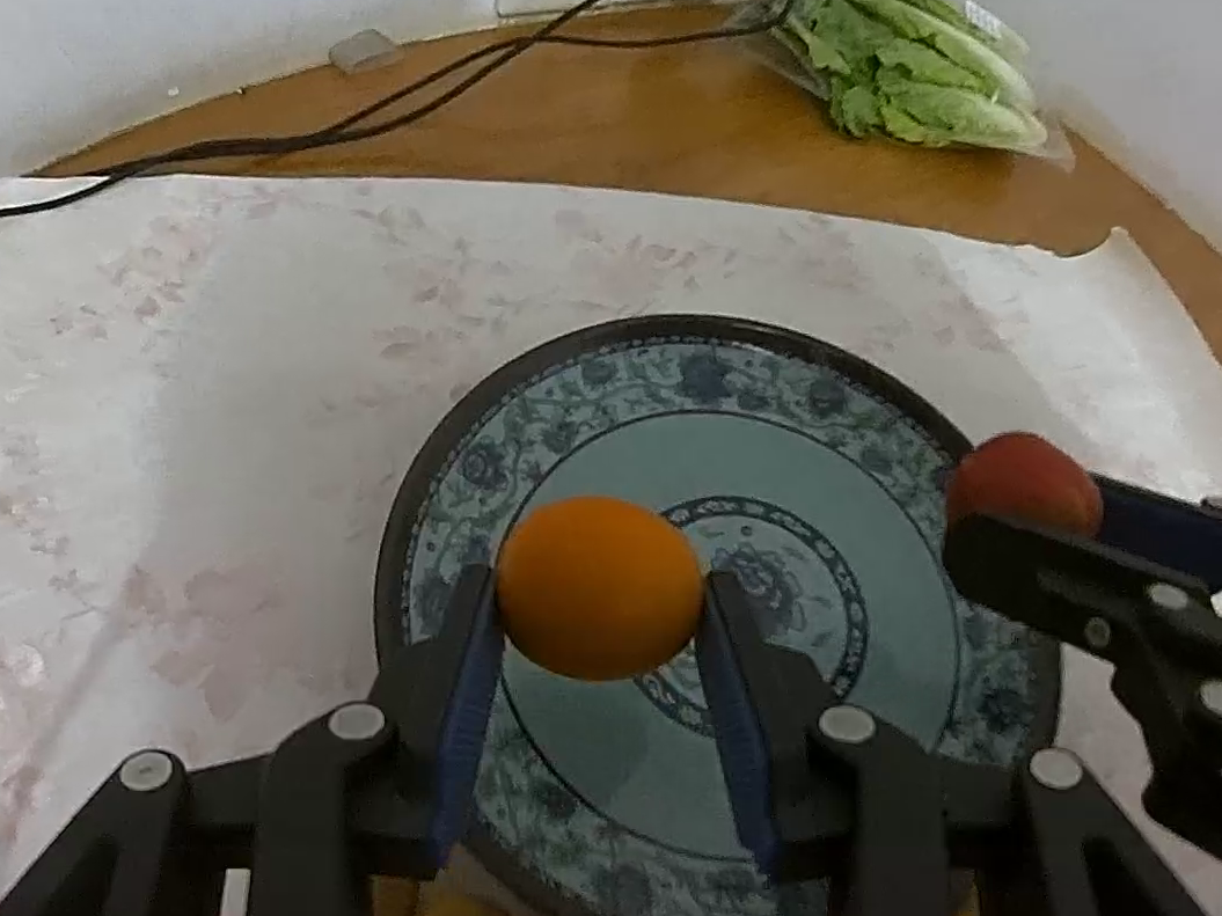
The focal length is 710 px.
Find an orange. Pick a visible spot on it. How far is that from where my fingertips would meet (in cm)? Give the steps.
Where the fingertips would meet: pixel (592, 591), depth ≈ 13.1 cm
Orange: pixel (599, 584), depth ≈ 10.6 cm
Ahead = object depth - fingertip depth = 10.6 - 13.1 = -2.5 cm
Right of the fingertips ≈ 0.1 cm
Down from the fingertips ≈ -0.8 cm
Total distance = sqrt(ahead^2 + right^2 + down^2) = sqrt((-2.5)^2 + 0.1^2 + (-0.8)^2) = 2.6 cm
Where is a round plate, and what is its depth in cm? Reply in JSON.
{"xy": [798, 463], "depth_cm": 20.1}
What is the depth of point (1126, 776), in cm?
14.7
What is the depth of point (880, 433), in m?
0.205
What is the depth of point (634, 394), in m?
0.204
